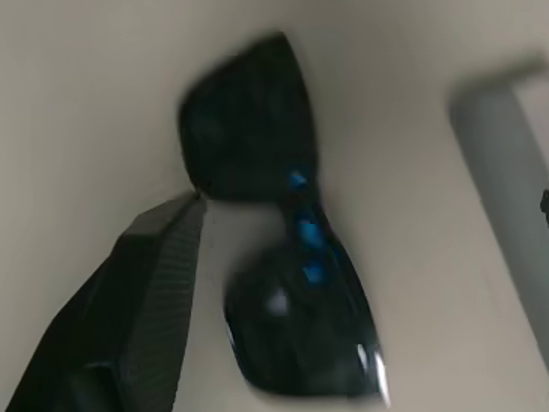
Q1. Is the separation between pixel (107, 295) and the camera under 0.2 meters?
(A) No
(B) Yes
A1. (B)

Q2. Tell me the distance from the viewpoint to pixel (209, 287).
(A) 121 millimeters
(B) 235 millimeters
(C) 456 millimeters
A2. (B)

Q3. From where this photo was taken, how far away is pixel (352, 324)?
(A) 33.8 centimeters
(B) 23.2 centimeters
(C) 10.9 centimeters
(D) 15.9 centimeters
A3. (B)

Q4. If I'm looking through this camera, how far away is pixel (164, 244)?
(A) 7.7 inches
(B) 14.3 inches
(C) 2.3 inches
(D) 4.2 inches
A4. (D)

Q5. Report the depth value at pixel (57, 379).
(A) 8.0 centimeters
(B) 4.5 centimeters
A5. (A)

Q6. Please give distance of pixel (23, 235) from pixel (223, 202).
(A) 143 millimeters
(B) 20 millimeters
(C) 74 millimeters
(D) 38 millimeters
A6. (C)

